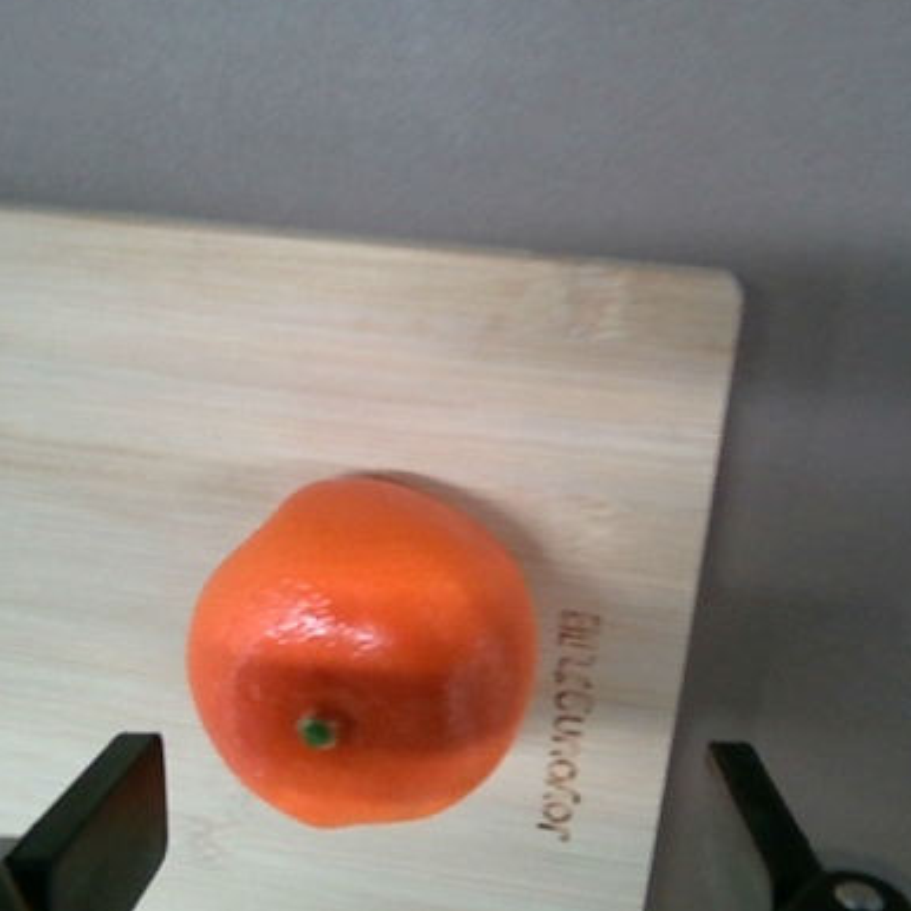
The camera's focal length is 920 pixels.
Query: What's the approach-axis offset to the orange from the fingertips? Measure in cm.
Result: 1.5 cm
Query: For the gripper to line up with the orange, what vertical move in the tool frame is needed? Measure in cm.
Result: Up: 2.3 cm
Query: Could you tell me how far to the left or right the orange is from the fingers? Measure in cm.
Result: Left: 1.5 cm
